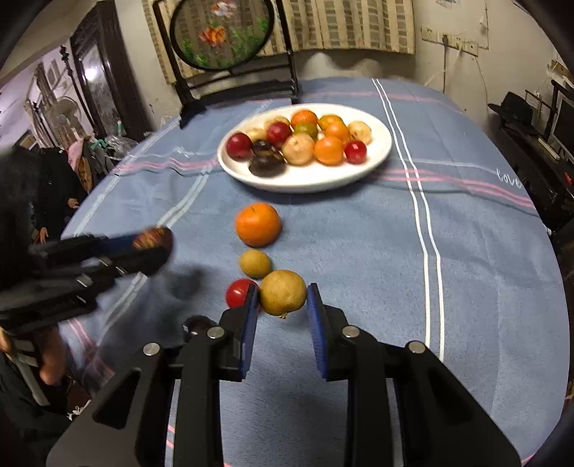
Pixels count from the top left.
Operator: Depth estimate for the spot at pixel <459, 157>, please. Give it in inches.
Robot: 9.5 in
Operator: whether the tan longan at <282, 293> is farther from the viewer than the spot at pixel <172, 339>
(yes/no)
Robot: No
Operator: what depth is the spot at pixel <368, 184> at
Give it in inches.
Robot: 9.7 in
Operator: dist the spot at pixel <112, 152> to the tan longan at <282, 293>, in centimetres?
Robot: 157.7 cm
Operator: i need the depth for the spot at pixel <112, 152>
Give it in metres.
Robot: 1.046 m
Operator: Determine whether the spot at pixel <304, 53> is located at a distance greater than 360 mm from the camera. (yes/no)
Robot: Yes
